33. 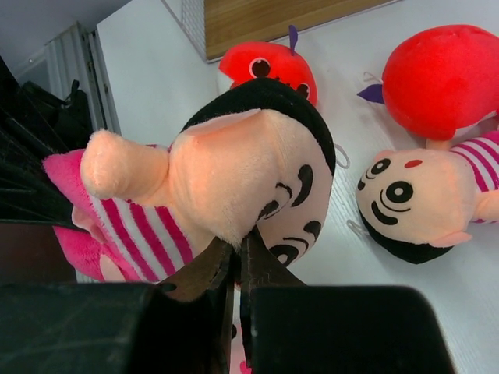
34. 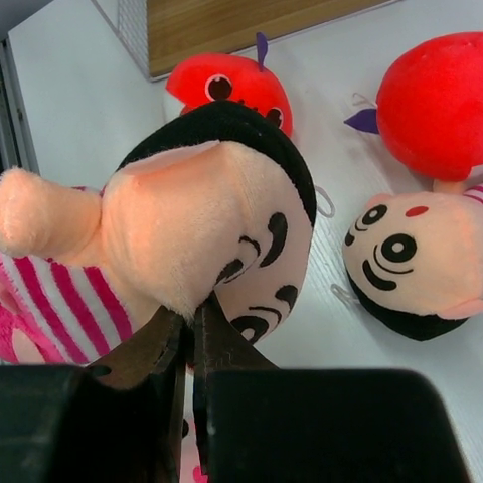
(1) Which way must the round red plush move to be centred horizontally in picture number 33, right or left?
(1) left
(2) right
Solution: 1
